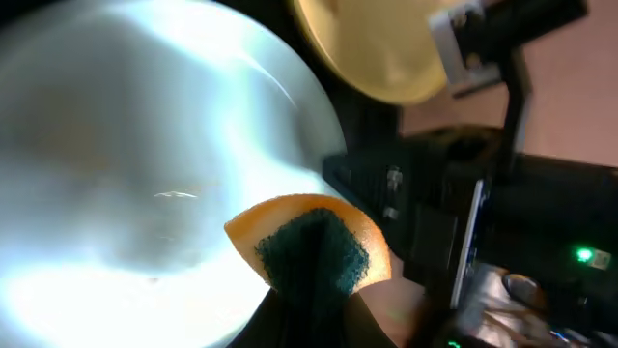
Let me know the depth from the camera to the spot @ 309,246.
Around 7.8 cm.
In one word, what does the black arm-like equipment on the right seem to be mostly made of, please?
Plastic
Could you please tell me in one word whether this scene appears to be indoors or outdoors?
Indoors
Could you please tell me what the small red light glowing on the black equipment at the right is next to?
The small glowing light on the black equipment at the right is green, not red.
